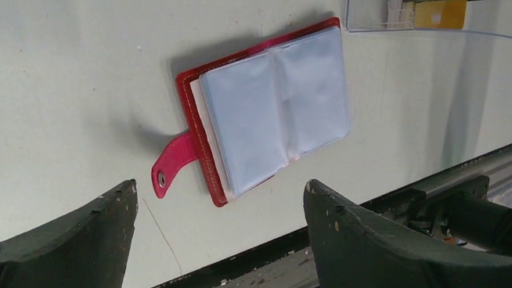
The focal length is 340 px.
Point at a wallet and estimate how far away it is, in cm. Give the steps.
Location: (263, 98)
Edge pixels: (228, 56), (273, 175)
Size in pixels = √((273 − 228)² + (175 − 56)²) = 127 px
Physical size ≈ 9.8 cm
Distance = focal length × physical size ÷ size in pixels = 340 × 9.8 ÷ 127 = 26.2 cm
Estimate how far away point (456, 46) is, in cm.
40.1
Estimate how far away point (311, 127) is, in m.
0.284
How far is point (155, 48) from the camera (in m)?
0.212
